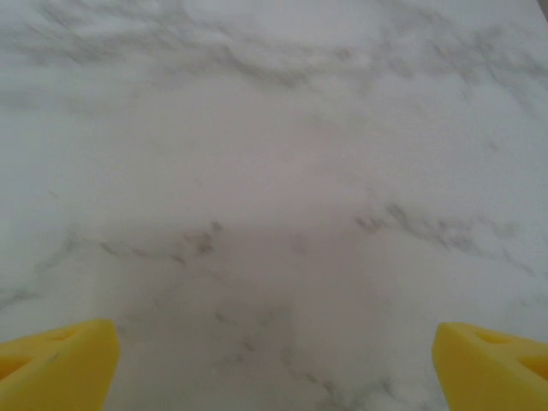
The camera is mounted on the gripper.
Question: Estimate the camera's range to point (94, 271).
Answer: 0.123 m.

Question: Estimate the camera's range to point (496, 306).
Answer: 0.159 m.

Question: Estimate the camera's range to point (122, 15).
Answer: 0.169 m.

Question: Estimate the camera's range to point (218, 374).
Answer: 0.120 m.

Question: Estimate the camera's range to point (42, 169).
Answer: 0.131 m.

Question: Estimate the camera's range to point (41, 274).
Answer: 0.118 m.

